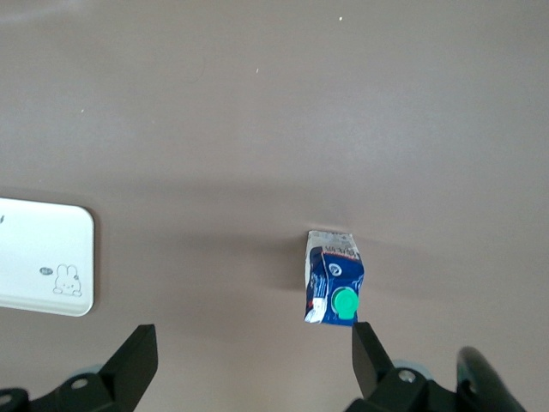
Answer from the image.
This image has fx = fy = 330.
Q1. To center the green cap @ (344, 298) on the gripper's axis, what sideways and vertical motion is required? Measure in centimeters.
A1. right by 9.4 centimeters, down by 7.6 centimeters

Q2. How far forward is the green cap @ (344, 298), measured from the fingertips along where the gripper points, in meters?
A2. 0.227 meters

